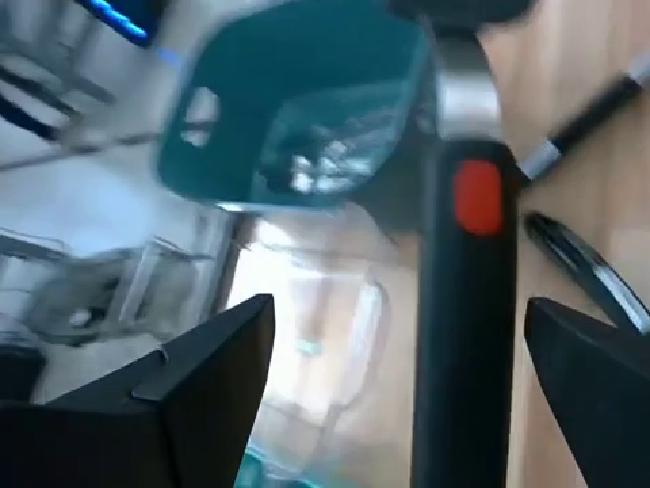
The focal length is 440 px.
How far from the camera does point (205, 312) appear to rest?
0.480 m

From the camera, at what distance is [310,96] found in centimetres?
49.5

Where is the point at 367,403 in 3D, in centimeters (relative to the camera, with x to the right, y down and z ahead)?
(3.4, 12.5, 34.3)

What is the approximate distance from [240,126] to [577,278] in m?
0.374

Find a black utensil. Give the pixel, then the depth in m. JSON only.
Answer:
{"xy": [467, 312], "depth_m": 0.100}

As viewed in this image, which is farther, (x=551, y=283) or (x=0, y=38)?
(x=0, y=38)

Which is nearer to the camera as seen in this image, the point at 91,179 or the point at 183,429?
the point at 183,429

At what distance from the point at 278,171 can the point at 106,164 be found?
2653 millimetres

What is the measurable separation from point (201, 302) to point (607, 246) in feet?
1.269

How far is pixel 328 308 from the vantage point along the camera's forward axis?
0.399 metres

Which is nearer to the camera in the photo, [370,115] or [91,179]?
[370,115]

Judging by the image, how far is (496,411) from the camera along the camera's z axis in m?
0.099

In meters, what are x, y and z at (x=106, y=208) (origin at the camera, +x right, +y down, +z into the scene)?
(-1.234, -0.203, 2.590)

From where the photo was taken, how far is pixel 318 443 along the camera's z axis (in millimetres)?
355

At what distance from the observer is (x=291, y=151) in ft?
1.632

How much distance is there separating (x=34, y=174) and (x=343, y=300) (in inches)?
142.09

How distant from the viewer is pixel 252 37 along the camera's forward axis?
0.445 meters

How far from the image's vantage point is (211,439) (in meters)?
0.075
